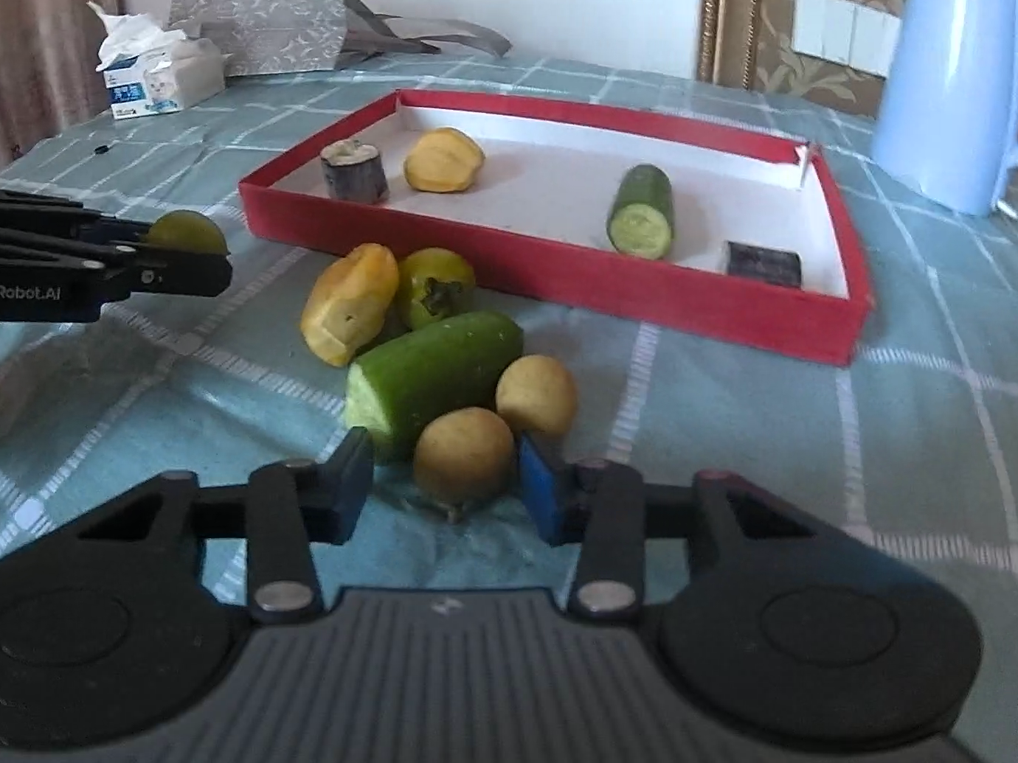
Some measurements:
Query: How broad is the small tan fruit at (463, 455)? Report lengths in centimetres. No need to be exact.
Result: 3cm
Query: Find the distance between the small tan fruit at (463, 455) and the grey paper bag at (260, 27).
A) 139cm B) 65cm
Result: B
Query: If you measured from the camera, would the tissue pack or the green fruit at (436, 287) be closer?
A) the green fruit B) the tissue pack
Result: A
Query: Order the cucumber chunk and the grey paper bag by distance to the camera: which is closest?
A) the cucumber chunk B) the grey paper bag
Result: A
